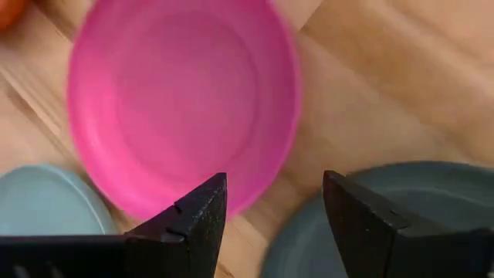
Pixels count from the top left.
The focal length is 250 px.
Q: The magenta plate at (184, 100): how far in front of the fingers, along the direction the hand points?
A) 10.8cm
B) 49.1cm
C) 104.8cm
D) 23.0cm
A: A)
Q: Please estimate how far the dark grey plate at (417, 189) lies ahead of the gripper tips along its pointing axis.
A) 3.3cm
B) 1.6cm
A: A)
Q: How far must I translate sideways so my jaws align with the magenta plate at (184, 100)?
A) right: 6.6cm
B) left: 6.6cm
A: B)
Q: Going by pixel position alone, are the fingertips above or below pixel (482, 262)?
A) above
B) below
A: A)
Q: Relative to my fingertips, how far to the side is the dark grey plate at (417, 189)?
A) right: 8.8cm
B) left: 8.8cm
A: A)
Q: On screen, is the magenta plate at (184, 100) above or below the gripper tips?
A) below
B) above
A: B)
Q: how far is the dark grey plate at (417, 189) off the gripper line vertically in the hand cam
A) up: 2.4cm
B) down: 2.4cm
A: B)
